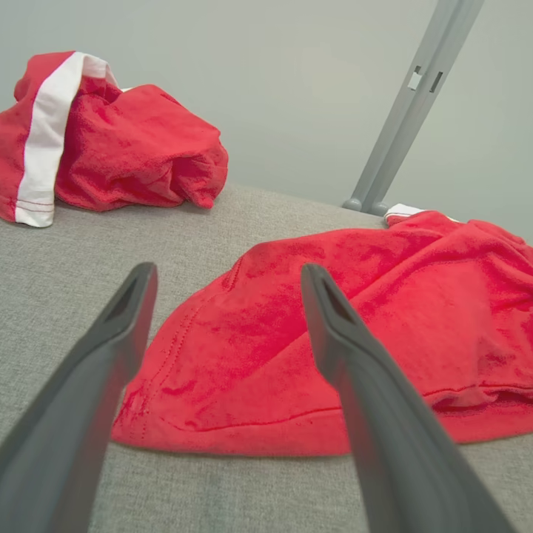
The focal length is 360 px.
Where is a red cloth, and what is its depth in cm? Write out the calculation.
Location: (104, 146)
Endpoints: (89, 56), (106, 209)
Span in the image = √((106 − 89)² + (209 − 56)²) = 154 px
Real span ≈ 12.4 cm
Distance = focal length × real span / span in the image = 360 × 12.4 / 154 = 29.0 cm
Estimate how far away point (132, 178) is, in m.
0.283
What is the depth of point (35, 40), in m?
0.572
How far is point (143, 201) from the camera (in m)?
0.303
